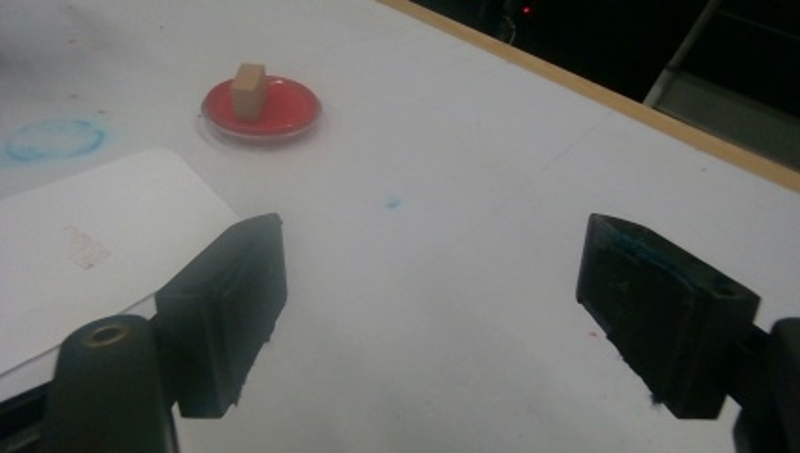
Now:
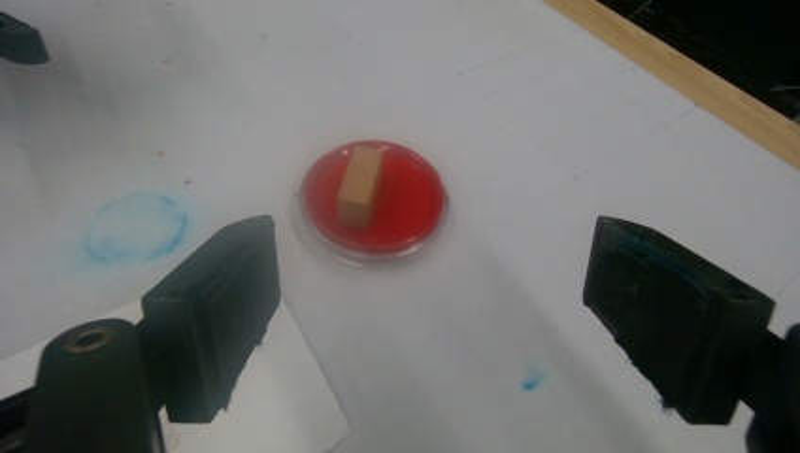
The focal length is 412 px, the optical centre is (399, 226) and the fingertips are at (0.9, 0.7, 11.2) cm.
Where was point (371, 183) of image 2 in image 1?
[256, 78]
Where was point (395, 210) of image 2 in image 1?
[279, 111]
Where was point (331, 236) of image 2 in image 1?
[229, 127]
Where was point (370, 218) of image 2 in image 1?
[259, 111]
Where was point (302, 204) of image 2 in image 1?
[205, 118]
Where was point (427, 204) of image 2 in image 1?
[305, 106]
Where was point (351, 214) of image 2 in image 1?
[243, 104]
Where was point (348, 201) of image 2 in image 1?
[239, 89]
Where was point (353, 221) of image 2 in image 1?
[246, 114]
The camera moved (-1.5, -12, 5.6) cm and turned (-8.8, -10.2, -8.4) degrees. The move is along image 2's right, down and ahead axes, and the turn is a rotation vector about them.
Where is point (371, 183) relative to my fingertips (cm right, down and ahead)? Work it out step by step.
Match in image 1: (256, 78)
Lens distortion: small
Corrected for the turn = (256, 78) rotated by (8.8, 10.2, 8.4) degrees = (355, -5)
Parallax in y = -5 - 183 = -188 px
Pixels from centre = -5 - 226 = -231 px
Depth = (focal length * move down - pixels from centre * move ahead) / parallax = (412 * (-12) - (-231) * 5.6) / (-188) = (-4944 - (-1293.6)) / (-188) = -3650.4 / (-188) = 19.4 cm
Right of the camera = (x - centre x) * depth / focal length = (371 - 399) * 19.4 / 412 = -1.3 cm
Down from the camera = (y - centre y) * depth / focal length = (183 - 226) * 19.4 / 412 = -2.0 cm
From the fingertips = (right, down, depth) - fingertips = (-1.3, -2.0, 19.4) - (0.9, 0.7, 11.2) = (-2.2, -2.7, 8.2) cm
Between the fingers? no
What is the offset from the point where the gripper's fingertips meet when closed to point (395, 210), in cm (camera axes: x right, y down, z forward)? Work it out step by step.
Match in image 1: (279, 111)
Lens distortion: small
Corrected for the turn = (279, 111) rotated by (8.8, 10.2, 8.4) degrees = (374, 33)
Parallax in y = 33 - 210 = -177 px
Pixels from centre = 33 - 226 = -193 px
Depth = (focal length * move down - pixels from centre * move ahead) / parallax = (412 * (-12) - (-193) * 5.6) / (-177) = (-4944 - (-1080.8)) / (-177) = -3863.2 / (-177) = 21.8 cm
Right of the camera = (x - centre x) * depth / focal length = (395 - 399) * 21.8 / 412 = -0.2 cm
Down from the camera = (y - centre y) * depth / focal length = (210 - 226) * 21.8 / 412 = -0.8 cm
From the fingertips = (right, down, depth) - fingertips = (-0.2, -0.8, 21.8) - (0.9, 0.7, 11.2) = (-1.1, -1.5, 10.6) cm
Between the fingers? no
